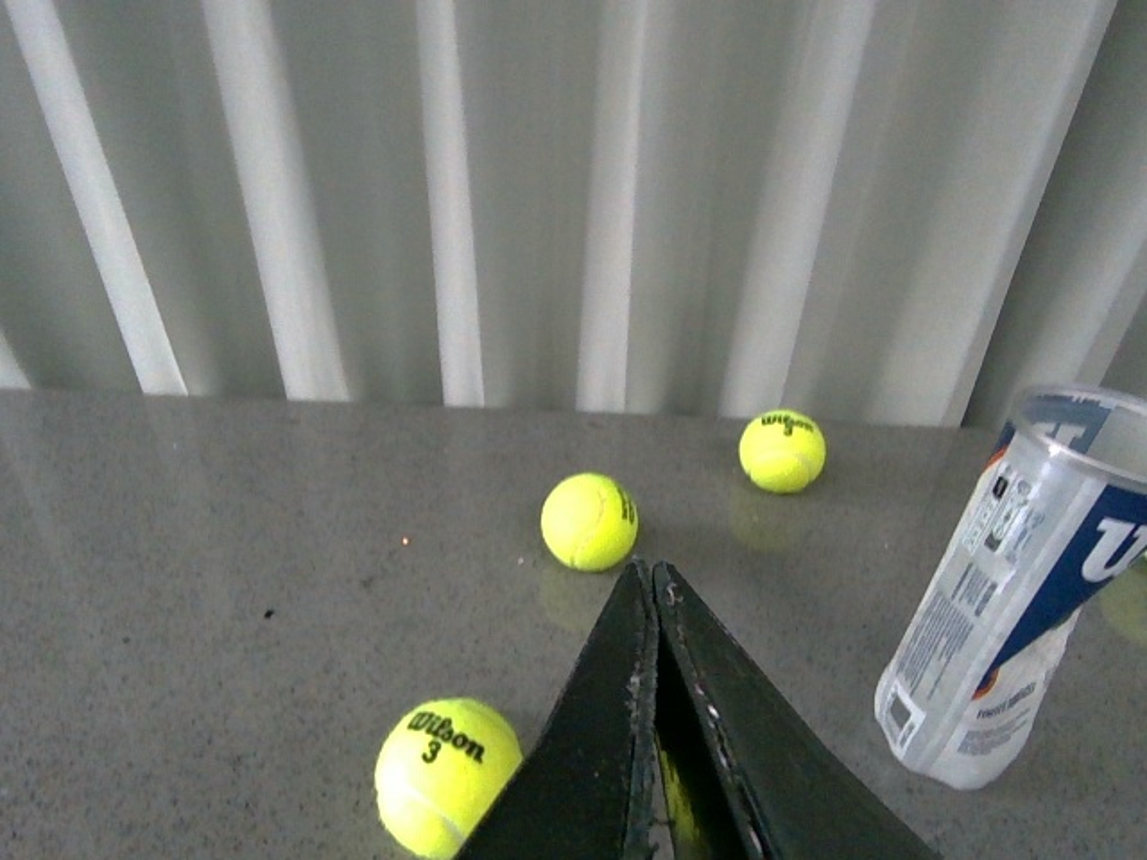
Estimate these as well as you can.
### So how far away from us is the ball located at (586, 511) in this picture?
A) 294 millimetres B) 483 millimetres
B

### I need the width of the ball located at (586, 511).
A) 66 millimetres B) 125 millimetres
A

